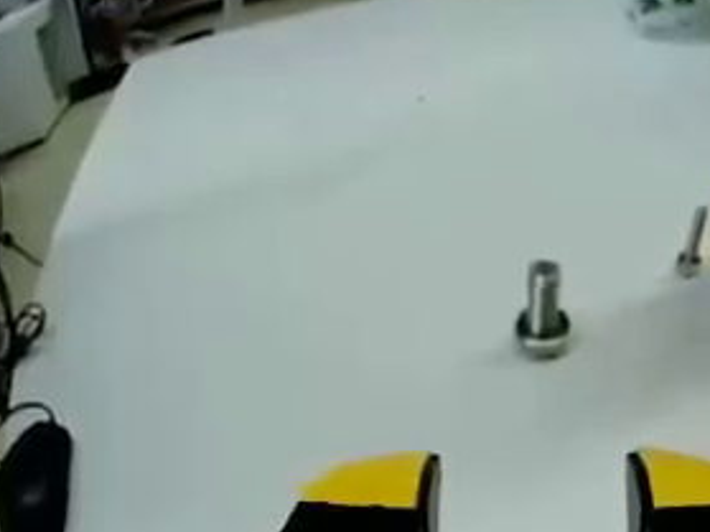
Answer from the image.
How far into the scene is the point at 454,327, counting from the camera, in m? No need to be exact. 0.37 meters
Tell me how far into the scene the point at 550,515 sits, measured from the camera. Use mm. 254 millimeters
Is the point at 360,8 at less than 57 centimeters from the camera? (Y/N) N
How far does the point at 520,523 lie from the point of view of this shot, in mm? 256 millimeters
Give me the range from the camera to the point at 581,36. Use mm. 770 millimeters
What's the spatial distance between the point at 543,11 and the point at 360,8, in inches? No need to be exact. 15 inches
